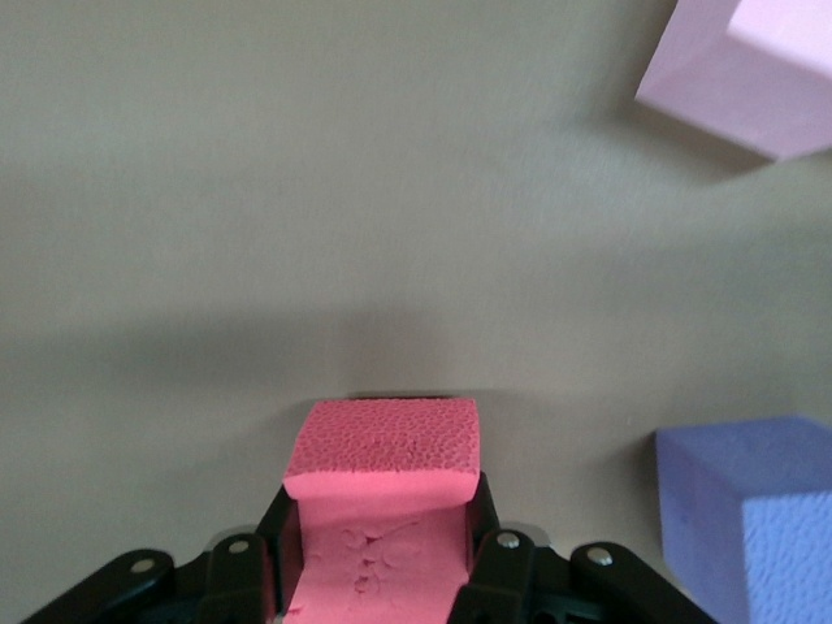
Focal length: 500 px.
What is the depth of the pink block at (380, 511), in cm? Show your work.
Physical size ≈ 4.5 cm
Endpoints: (300, 511), (464, 511)
Size in pixels = 464 - 300 = 164 px
Depth = focal length * physical size / size in pixels = 500 * 4.5 / 164 = 13.7 cm
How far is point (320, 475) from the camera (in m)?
0.14
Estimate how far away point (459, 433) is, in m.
0.16
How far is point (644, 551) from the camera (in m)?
0.21
